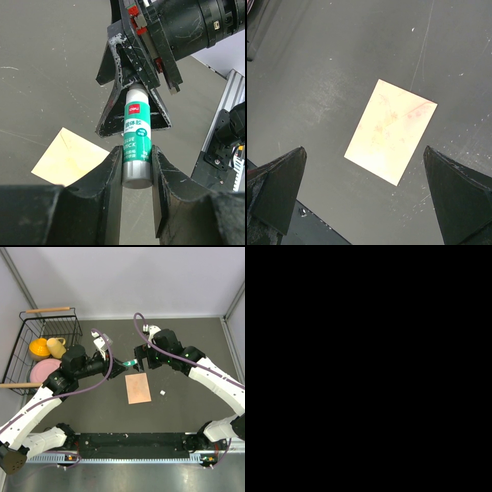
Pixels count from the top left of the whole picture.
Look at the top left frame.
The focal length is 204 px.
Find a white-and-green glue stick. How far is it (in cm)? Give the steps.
Location: (137, 136)
Opposite edges: (123, 136), (151, 136)
Apparent size = 151 − 123 = 28 px
Actual size ≈ 1.9 cm
Depth = focal length × actual size / apparent size = 204 × 1.9 / 28 = 13.8 cm
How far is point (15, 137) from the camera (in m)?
0.406
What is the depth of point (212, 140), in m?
0.559
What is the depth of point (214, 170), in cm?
52.3
